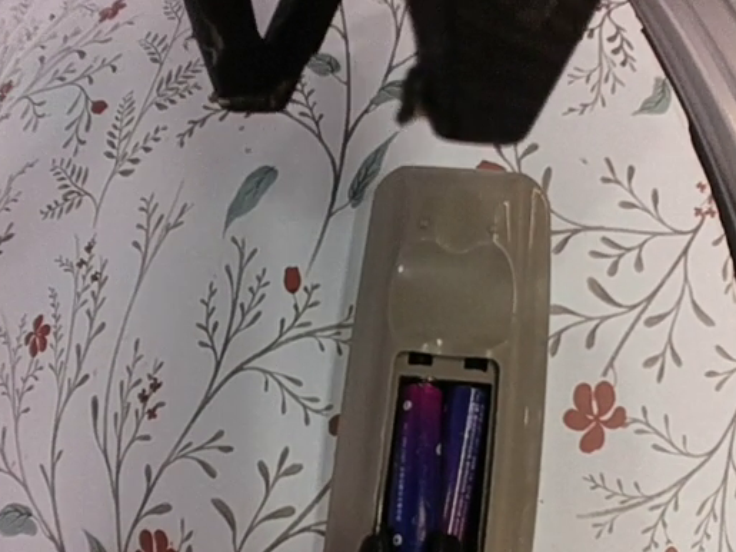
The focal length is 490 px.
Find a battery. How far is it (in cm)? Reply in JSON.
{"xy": [415, 508], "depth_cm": 9.7}
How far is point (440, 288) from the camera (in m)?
0.115
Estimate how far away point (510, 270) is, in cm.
11.6
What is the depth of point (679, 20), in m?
0.171
